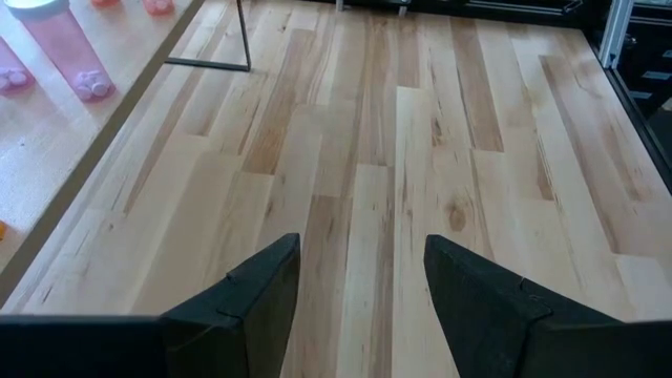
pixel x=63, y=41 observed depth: 19cm.
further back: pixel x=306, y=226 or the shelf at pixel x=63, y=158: Pixel x=306, y=226.
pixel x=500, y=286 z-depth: 7cm.
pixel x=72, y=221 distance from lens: 33cm.
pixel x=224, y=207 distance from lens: 35cm.
